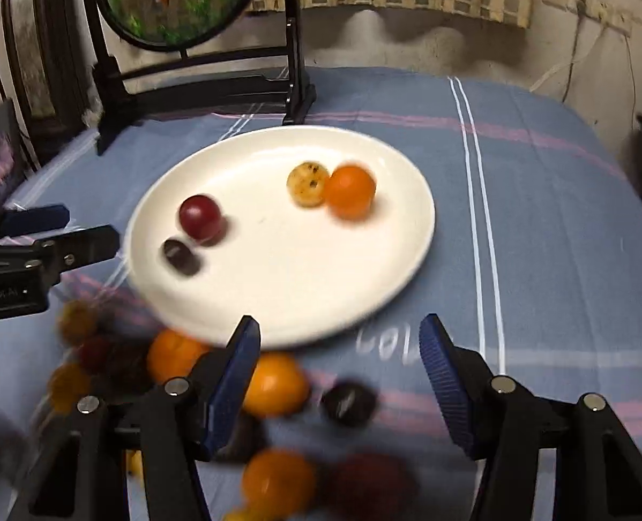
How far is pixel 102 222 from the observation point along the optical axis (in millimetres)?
311

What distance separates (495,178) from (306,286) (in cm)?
21.3

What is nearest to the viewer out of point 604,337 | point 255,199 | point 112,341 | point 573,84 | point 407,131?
point 604,337

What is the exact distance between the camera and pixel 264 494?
0.412 feet

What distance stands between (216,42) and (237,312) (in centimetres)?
113.1

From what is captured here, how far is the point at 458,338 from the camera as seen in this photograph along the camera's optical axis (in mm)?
196

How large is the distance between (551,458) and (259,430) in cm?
17.1

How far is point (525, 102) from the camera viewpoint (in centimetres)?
39.5

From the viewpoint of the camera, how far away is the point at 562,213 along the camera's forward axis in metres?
0.244

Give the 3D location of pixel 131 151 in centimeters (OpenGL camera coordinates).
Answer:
(-28.6, 15.7, -41.4)

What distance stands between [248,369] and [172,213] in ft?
0.779

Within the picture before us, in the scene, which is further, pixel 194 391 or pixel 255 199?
pixel 255 199

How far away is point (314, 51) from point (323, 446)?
1094mm

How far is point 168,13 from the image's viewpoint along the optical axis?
1.083ft

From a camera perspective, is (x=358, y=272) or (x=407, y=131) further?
(x=407, y=131)

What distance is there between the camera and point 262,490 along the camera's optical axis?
0.415 feet

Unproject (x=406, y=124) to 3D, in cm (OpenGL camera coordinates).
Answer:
(10.3, 16.4, -36.5)

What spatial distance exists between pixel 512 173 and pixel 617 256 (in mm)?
138

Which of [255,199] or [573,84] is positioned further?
[573,84]

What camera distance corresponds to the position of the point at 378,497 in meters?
0.117

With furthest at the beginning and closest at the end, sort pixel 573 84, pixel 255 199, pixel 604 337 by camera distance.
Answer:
pixel 573 84 > pixel 255 199 > pixel 604 337

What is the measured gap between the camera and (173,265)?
23.7 cm

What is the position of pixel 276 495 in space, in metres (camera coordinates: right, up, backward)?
(-0.023, -0.110, -0.125)
